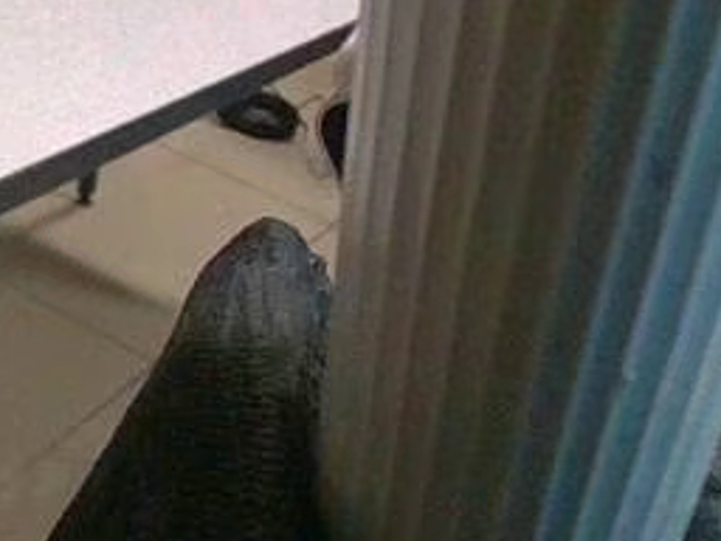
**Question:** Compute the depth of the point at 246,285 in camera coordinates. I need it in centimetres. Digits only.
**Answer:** 8.1

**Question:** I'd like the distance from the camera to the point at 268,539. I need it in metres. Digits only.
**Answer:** 0.062

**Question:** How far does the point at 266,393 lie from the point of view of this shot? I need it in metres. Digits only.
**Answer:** 0.070

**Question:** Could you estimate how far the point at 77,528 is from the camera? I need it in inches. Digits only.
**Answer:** 2.5

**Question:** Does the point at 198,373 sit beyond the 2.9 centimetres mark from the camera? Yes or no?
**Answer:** Yes.

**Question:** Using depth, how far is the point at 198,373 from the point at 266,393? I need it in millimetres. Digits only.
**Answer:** 5

